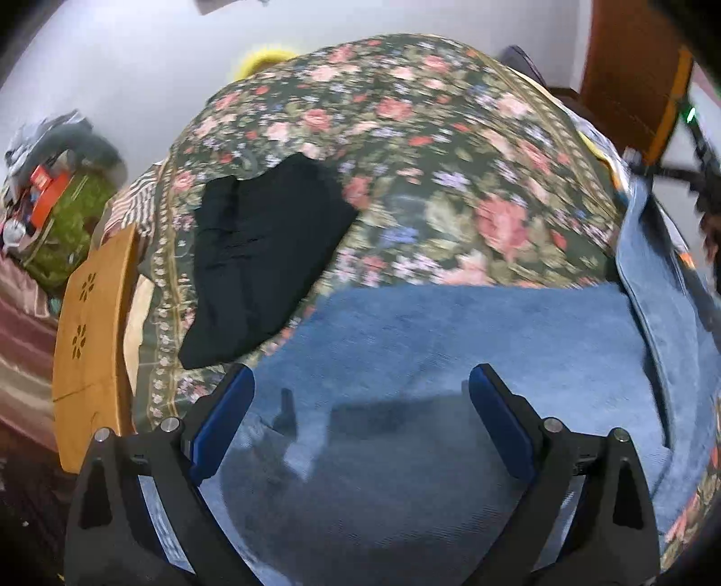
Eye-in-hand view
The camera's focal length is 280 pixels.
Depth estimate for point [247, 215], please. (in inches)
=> 13.3
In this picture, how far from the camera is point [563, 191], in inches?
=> 10.5
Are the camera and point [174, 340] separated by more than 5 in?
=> Yes.
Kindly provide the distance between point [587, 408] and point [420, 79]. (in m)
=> 0.510
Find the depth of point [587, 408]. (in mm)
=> 104
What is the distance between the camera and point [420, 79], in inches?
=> 14.7
